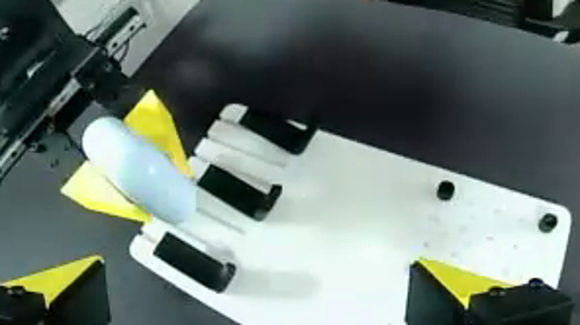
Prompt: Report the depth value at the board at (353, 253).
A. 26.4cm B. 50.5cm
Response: A

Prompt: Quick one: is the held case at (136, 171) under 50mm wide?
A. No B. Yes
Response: B

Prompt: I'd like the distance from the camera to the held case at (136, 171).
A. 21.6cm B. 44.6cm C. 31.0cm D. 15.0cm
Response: D

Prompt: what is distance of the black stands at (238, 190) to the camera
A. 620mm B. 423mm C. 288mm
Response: C

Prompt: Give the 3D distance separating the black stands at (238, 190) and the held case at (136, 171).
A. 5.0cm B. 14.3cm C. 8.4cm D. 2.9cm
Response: B

